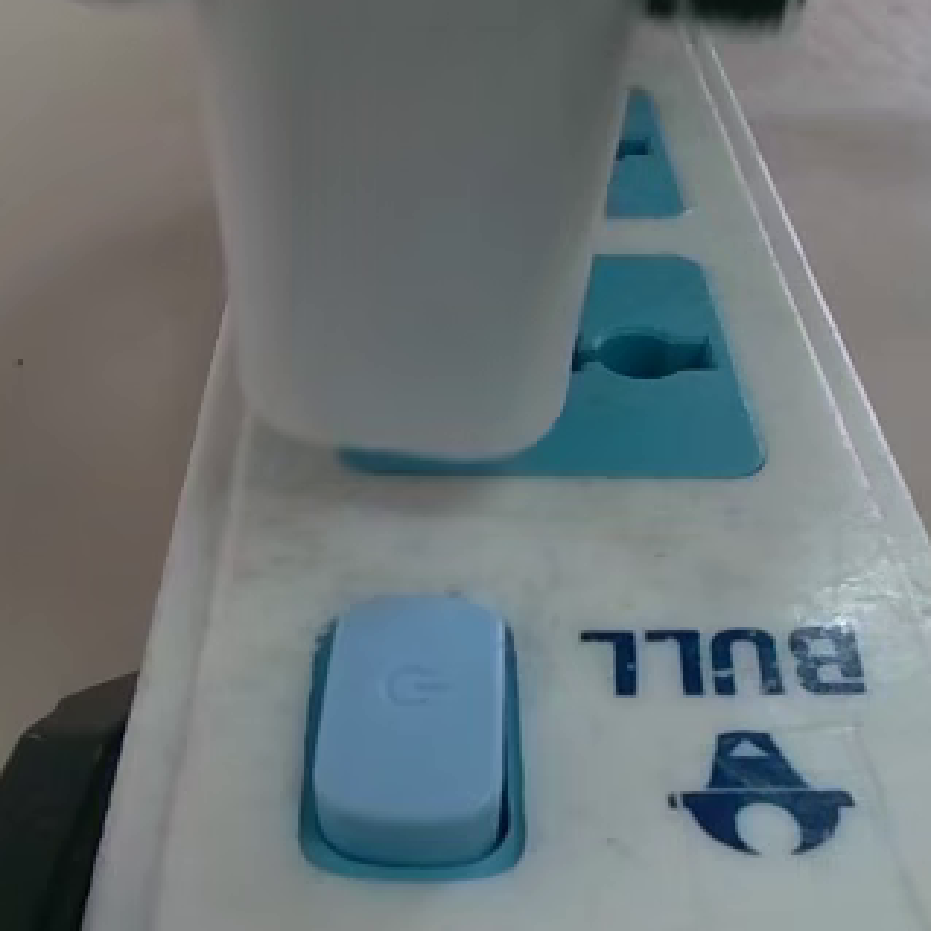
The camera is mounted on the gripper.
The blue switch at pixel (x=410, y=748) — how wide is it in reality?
1.1cm.
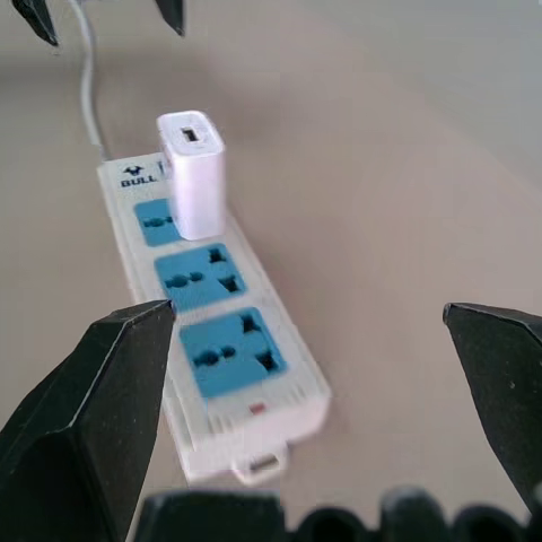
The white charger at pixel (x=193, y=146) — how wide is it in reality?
2.5cm.
